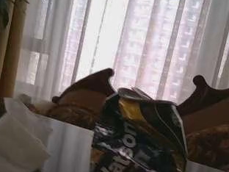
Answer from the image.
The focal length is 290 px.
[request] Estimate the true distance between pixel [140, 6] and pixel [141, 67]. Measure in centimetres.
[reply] Somewhere around 46.9 centimetres.
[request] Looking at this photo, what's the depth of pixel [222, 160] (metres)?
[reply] 1.229 metres.
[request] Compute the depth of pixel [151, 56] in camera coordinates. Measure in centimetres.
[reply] Approximately 224.9 centimetres.
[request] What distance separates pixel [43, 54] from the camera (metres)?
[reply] Maybe 2.599 metres.
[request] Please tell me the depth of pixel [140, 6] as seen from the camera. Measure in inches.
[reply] 90.2 inches, roughly.
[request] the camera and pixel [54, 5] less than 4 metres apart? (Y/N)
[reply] Y
